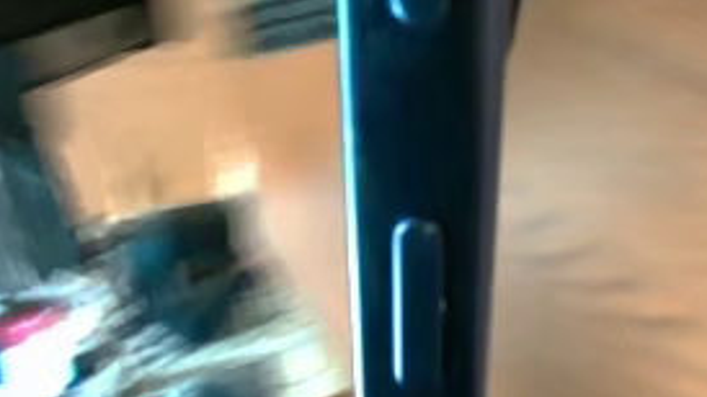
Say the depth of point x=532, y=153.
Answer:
0.379 metres
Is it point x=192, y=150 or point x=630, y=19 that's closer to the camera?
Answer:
Point x=630, y=19
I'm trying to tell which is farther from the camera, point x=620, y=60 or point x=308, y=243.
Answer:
Point x=308, y=243
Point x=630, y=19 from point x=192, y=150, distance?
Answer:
0.639 metres
